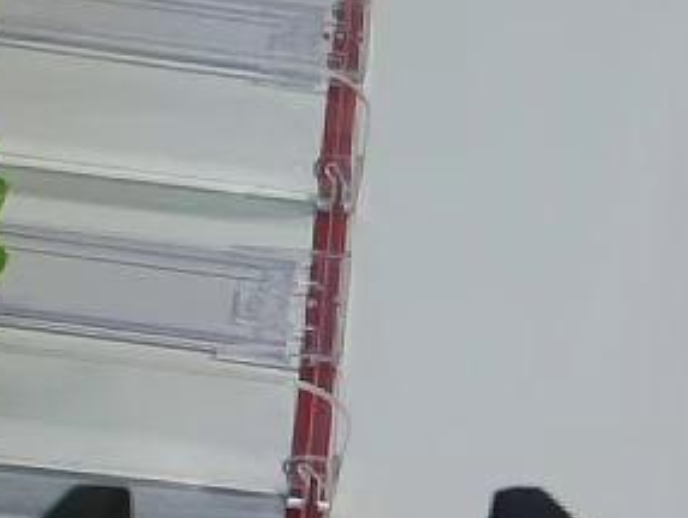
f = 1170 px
- pixel (523, 458) depth estimate (millimeters): 328
- pixel (340, 379) distance from viewpoint (millimeters): 337
- pixel (95, 312) depth estimate (millimeters): 339
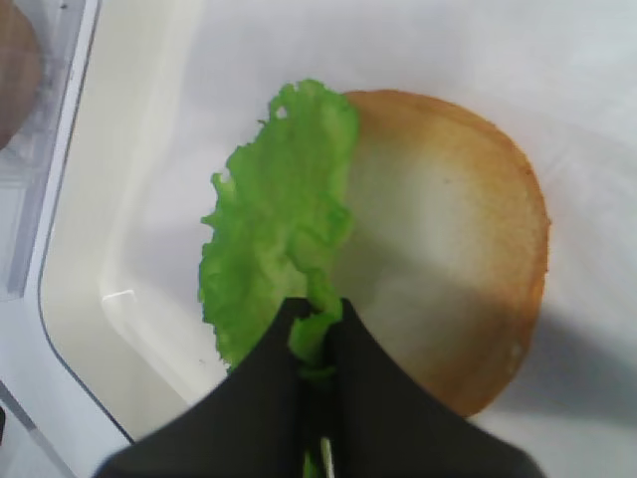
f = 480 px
- pixel (531, 299) depth estimate (millimeters): 119
- pixel (309, 103) distance from viewpoint (millimeters): 131
- pixel (523, 386) depth estimate (millimeters): 136
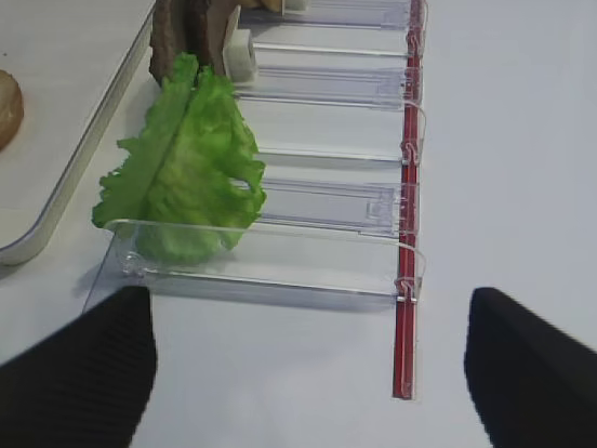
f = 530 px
- pixel (201, 132) depth estimate (millimeters): 290
- pixel (545, 255) distance from viewpoint (millimeters): 318
- pixel (376, 50) depth estimate (millimeters): 437
